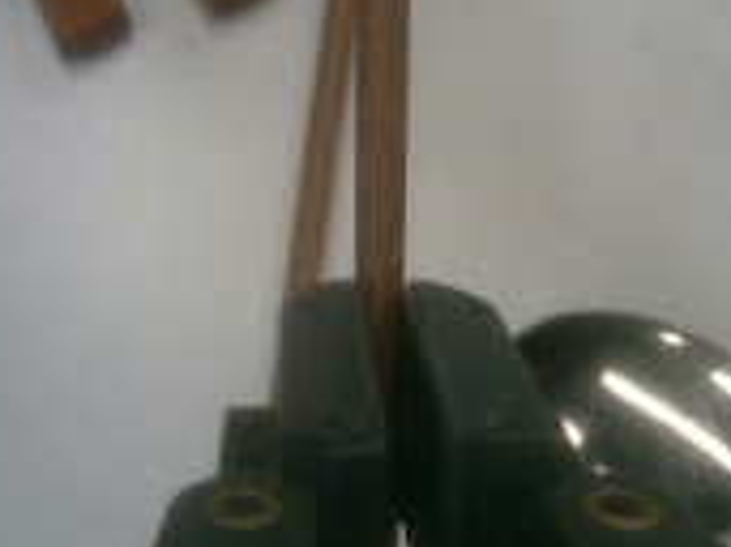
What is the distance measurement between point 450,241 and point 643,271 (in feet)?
0.113

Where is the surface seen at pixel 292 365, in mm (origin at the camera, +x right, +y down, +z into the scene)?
(-7, 8, 85)

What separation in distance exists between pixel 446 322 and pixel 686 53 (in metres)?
0.111

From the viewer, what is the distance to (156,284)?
0.180 m

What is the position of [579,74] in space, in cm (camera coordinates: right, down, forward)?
(4.0, -3.8, 18.0)

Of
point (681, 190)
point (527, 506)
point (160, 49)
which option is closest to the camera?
point (527, 506)

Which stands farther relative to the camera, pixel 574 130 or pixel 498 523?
pixel 574 130

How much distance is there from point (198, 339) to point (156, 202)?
30mm

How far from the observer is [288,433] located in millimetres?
75

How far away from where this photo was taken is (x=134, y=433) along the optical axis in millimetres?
174

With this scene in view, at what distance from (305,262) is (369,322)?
3.28 inches

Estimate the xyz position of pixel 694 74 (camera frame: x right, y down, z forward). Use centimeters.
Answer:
(6.1, -3.7, 17.8)

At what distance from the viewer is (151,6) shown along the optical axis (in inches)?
7.70

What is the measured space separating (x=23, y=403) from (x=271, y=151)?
0.070m

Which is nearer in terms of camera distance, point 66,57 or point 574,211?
point 574,211

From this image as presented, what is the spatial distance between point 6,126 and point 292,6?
66 mm

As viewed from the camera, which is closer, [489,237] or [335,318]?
[335,318]

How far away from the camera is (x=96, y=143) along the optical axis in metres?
0.189

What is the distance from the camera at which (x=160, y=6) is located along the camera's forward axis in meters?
0.195

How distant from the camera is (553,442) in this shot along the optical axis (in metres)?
0.076

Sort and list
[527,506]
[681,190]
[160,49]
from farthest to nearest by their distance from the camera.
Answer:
[160,49]
[681,190]
[527,506]

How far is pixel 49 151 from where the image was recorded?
7.48 inches

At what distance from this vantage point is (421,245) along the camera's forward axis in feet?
0.577
